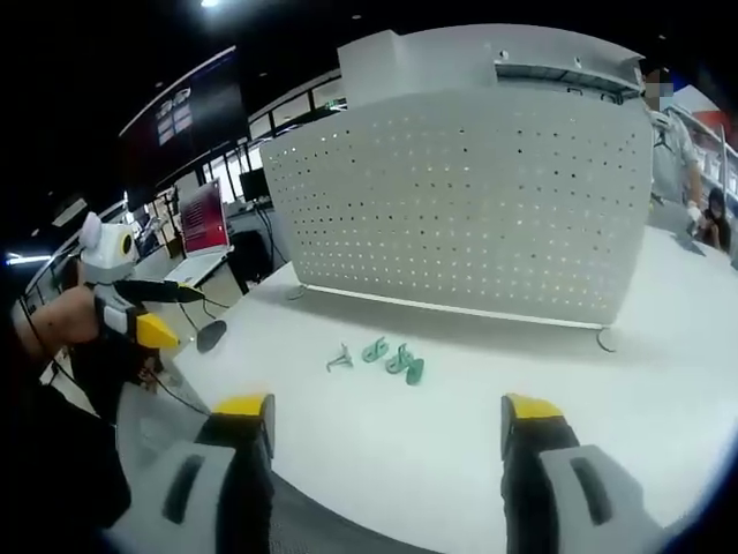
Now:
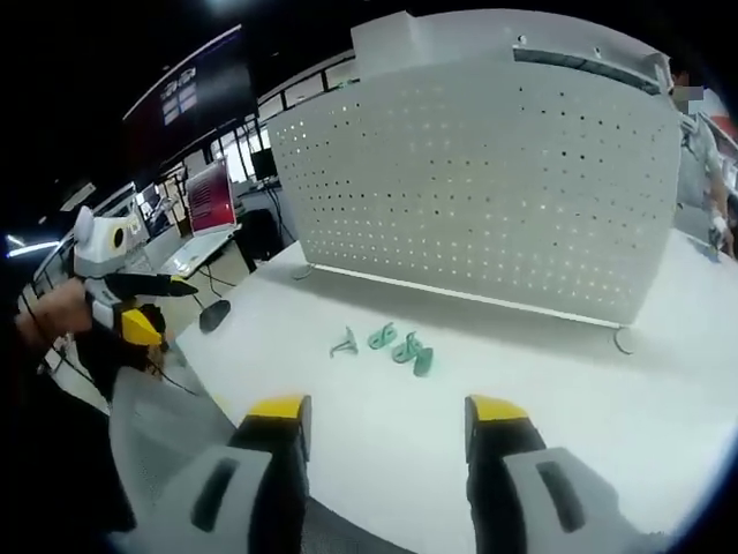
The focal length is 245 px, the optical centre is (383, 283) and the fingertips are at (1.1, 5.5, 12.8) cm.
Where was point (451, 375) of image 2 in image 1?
[443, 383]
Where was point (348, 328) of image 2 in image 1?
[343, 343]
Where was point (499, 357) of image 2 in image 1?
[487, 364]
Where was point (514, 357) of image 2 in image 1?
[501, 363]
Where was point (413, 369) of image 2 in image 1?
[405, 379]
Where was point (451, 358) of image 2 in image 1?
[442, 367]
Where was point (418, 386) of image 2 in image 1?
[410, 395]
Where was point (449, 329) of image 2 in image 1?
[438, 341]
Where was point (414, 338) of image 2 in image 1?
[405, 350]
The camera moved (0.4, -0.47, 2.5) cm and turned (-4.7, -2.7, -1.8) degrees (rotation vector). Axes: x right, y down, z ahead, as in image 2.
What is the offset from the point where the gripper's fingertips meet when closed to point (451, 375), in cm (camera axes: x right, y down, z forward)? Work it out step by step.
In image 1: (443, 383)
Lens distortion: too large to triangulate
Depth ≈ 29.6 cm
Right of the camera ≈ 8.8 cm
Down from the camera ≈ 12.1 cm
Offset = (right, down, depth) - fingertips = (8.8, 12.1, 29.6) - (1.1, 5.5, 12.8) = (7.7, 6.6, 16.8) cm
Would closing now pinch that exact spot? no
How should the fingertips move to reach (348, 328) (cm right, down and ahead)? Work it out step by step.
In image 1: (343, 343)
Lens distortion: small
Corrected for the turn = (343, 343) rotated by (4.7, 2.7, 1.8) degrees = (354, 321)
Disparity in y = 321 - 328 = -7 px, too small to triangulate
Depth ≈ 37.3 cm
Right of the camera ≈ -5.5 cm
Down from the camera ≈ 7.0 cm
Offset = (right, down, depth) - fingertips = (-5.5, 7.0, 37.3) - (1.1, 5.5, 12.8) = (-6.6, 1.5, 24.5) cm
Would closing now pinch that exact spot? no
